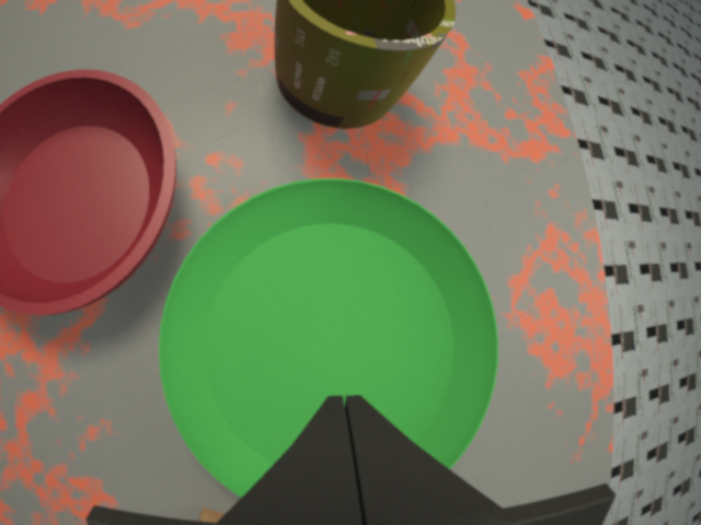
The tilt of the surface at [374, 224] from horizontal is 33°.
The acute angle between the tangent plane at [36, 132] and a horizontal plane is 52°.
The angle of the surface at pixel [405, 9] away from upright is 2°.
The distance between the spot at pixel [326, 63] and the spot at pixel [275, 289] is 10.1 cm.
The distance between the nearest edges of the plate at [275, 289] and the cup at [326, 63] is 3.4 cm.
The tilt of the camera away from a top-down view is 18°.
